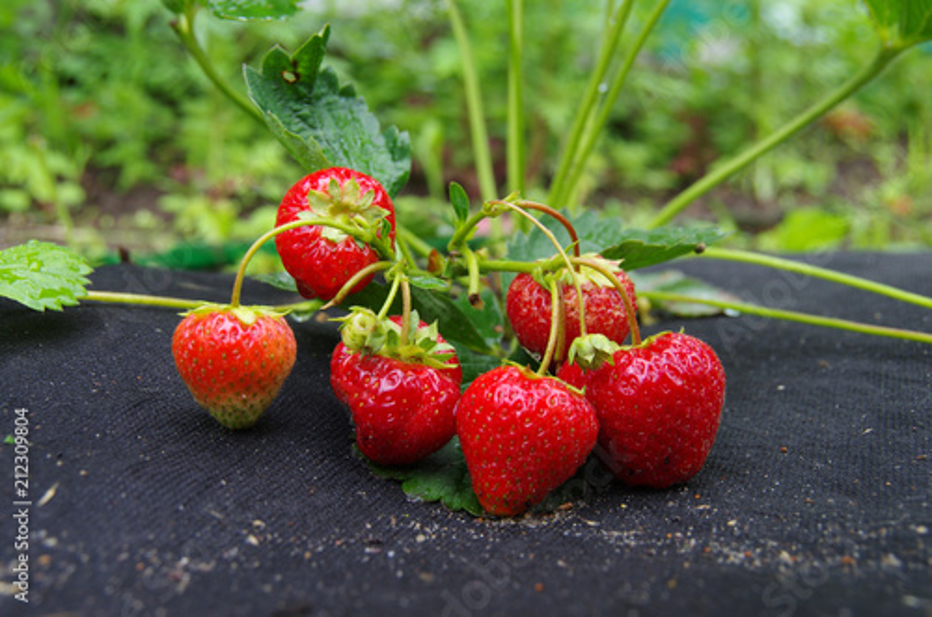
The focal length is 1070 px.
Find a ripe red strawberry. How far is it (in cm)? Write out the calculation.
Position in the image: (655, 407)
Endpoints: (642, 485), (670, 332)
Span in the image = √((670 - 642)² + (485 - 332)²) = 156 px
Physical span ≈ 3.8 cm
Distance from the camera = focal length × physical span / span in the image = 1070 × 3.8 / 156 = 26.1 cm
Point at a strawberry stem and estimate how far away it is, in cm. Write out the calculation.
Position in the image: (295, 226)
Endpoints: (239, 263), (384, 239)
Span in the image = √((384 - 239)² + (263 - 239)²) = 147 px
Physical span ≈ 3.7 cm
Distance from the camera = focal length × physical span / span in the image = 1070 × 3.7 / 147 = 26.9 cm
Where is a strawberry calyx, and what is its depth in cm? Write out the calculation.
Position in the image: (390, 340)
Endpoints: (338, 319), (455, 355)
Span in the image = √((455 - 338)² + (355 - 319)²) = 122 px
Physical span ≈ 2.9 cm
Distance from the camera = focal length × physical span / span in the image = 1070 × 2.9 / 122 = 25.4 cm
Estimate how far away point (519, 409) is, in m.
0.25
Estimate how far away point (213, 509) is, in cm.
23.6
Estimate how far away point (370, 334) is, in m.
0.25
